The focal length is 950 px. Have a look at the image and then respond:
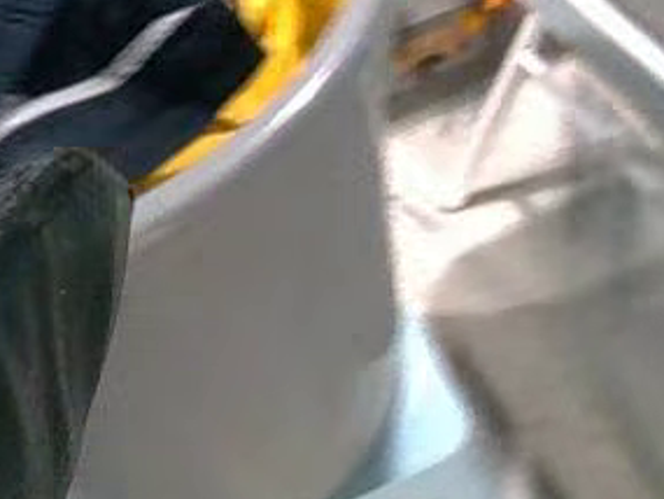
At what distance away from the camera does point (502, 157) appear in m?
1.07

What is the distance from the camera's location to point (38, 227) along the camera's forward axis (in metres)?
0.08

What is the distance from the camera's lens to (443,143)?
1.10 metres

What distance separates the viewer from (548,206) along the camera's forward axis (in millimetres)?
1017

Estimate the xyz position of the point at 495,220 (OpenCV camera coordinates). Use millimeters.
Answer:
(176, -33, 1018)

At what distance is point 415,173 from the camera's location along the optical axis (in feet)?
3.55

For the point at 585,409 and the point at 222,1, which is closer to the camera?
the point at 222,1

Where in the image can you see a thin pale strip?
[73,101]

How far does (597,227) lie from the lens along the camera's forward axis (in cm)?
98.7

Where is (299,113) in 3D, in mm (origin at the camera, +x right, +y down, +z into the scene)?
(-11, -45, 306)

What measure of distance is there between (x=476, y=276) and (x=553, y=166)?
0.555 feet

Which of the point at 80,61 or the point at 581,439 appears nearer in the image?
the point at 80,61

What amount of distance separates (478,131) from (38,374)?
0.94 m

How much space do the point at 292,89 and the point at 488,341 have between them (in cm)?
66.3

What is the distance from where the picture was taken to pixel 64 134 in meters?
0.32

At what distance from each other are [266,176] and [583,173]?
30.94 inches

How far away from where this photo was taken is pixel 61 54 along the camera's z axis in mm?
331

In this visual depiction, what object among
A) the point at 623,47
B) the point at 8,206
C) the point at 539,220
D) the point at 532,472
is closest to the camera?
the point at 8,206
